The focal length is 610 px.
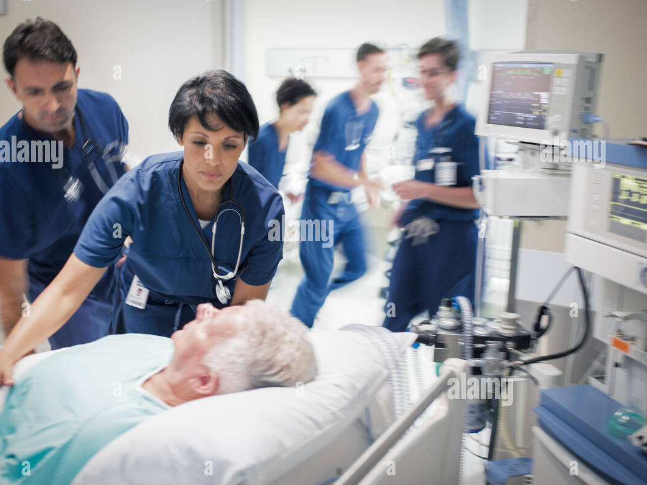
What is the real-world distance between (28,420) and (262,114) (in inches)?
58.6

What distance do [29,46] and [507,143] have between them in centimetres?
163

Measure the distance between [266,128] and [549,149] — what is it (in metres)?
1.00

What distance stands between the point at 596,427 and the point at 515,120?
0.99 m

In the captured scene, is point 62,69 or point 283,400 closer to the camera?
point 283,400

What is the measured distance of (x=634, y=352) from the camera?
1.39 metres

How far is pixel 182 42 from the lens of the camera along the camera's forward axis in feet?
6.75

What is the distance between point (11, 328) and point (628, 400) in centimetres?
162

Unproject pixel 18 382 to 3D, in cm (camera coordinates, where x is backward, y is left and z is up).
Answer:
(-129, 66, -30)

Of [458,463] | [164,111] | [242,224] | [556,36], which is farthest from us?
[556,36]

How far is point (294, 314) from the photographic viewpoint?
8.02ft

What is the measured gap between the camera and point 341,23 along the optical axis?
7.73ft

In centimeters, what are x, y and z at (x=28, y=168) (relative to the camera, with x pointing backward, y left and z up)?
(-166, 82, 20)

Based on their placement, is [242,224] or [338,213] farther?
[338,213]

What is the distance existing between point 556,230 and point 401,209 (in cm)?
60

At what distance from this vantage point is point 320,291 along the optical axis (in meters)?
2.50

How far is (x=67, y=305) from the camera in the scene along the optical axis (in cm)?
159

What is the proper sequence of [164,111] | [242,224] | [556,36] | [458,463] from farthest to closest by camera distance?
[556,36], [164,111], [242,224], [458,463]

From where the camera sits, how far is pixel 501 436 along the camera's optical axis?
183cm

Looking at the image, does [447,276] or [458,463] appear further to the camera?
[447,276]

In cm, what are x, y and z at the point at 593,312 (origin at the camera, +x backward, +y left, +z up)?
(-228, -100, -26)

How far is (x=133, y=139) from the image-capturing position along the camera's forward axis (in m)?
1.86

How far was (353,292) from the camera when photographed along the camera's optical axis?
8.54 feet
